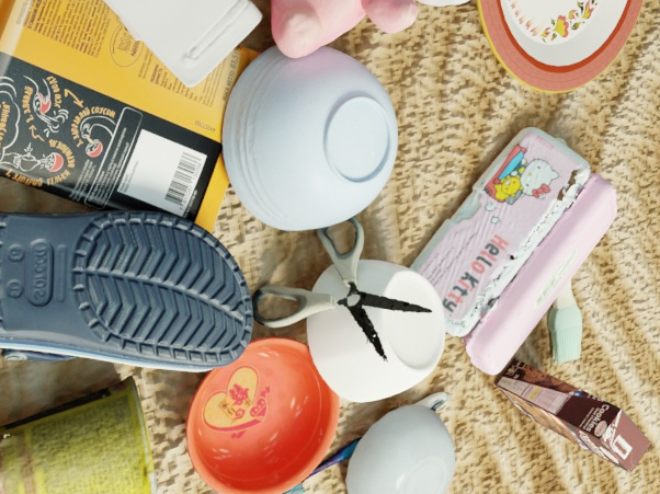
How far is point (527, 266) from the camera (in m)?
0.853
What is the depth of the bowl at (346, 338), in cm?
80.8
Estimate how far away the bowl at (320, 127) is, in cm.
77.1
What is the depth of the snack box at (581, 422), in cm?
89.0
